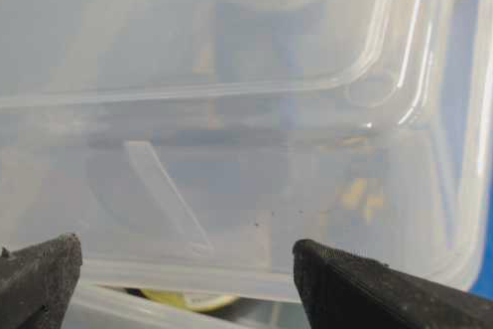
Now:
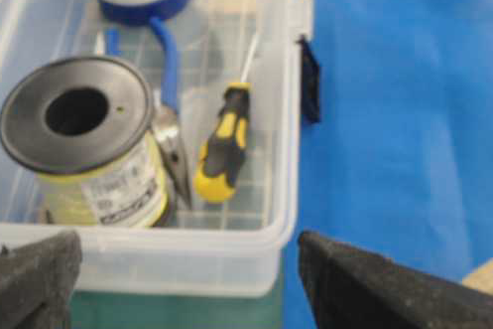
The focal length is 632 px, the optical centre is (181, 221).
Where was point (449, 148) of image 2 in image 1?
out of view
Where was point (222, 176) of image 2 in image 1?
hidden
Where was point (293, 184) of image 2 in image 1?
hidden
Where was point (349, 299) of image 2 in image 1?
on the gripper
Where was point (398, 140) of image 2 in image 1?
out of view
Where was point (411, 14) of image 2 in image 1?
out of view
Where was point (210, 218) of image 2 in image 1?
hidden
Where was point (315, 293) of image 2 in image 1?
on the gripper
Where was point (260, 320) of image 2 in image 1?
out of view
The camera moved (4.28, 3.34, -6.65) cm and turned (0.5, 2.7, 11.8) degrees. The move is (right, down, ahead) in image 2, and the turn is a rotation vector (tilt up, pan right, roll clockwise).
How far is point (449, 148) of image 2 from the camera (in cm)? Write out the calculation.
Match in image 1: out of view, so can't triangulate
Depth ≈ 41.5 cm
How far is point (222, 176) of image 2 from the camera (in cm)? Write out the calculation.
Match in image 1: hidden, so can't triangulate
Depth ≈ 38.5 cm
